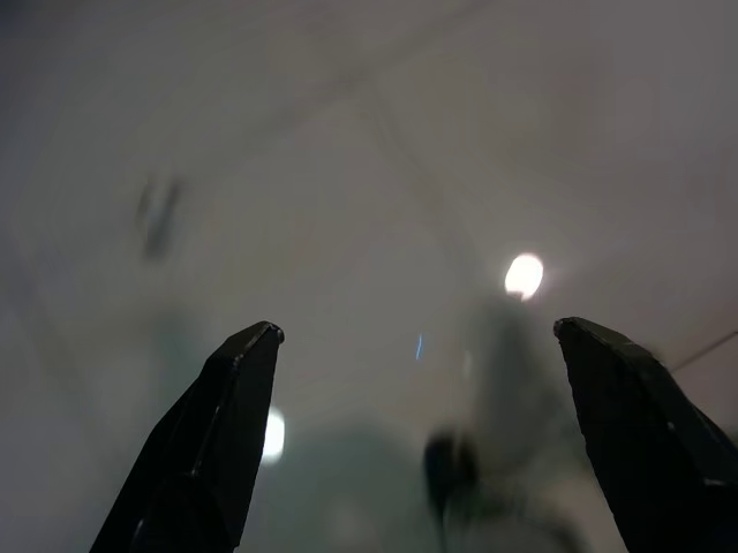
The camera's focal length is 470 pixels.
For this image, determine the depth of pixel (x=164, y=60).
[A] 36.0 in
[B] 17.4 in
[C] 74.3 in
A
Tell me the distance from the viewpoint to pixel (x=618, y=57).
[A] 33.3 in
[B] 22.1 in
A
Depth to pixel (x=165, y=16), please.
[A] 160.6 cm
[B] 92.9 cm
B
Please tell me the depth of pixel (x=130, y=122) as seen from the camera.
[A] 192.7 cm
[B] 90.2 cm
B
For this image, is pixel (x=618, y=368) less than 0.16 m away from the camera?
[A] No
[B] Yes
B
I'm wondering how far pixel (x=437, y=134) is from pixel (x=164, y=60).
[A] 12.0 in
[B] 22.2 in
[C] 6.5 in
B
